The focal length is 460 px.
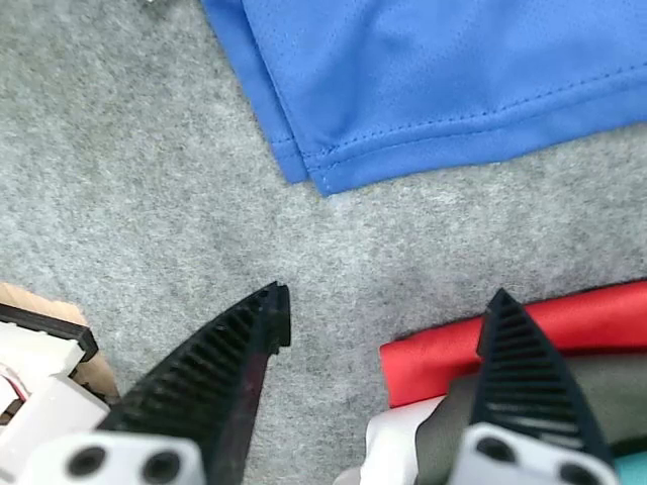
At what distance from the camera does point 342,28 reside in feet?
0.454

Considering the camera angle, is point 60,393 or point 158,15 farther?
point 60,393

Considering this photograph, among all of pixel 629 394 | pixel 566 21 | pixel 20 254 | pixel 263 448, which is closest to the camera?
pixel 566 21

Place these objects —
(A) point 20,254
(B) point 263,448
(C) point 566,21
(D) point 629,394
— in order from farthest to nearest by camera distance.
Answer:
(B) point 263,448
(A) point 20,254
(D) point 629,394
(C) point 566,21

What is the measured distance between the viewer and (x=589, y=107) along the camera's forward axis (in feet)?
0.475

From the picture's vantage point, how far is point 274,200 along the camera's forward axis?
0.573 ft

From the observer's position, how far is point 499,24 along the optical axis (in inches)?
5.37

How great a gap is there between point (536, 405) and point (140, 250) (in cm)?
16.1

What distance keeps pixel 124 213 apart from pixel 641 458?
8.21 inches

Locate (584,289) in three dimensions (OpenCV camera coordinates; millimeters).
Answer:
(105, 21, 181)

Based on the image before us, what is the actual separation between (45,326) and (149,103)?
0.127 m

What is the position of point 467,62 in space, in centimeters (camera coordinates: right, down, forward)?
(4.6, -5.4, 14.3)

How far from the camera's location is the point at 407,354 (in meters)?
0.186

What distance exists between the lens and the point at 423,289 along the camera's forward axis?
18.8 cm

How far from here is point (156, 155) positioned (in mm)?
170

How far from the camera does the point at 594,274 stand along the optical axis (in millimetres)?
177

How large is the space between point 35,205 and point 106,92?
0.062 metres

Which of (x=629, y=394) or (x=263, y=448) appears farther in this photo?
(x=263, y=448)

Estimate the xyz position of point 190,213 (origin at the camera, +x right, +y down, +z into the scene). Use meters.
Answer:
(-0.050, -0.009, 0.182)

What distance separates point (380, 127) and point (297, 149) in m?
0.029

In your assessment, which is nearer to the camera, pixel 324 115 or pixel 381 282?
pixel 324 115

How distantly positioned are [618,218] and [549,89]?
0.186 ft

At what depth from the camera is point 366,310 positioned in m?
0.197
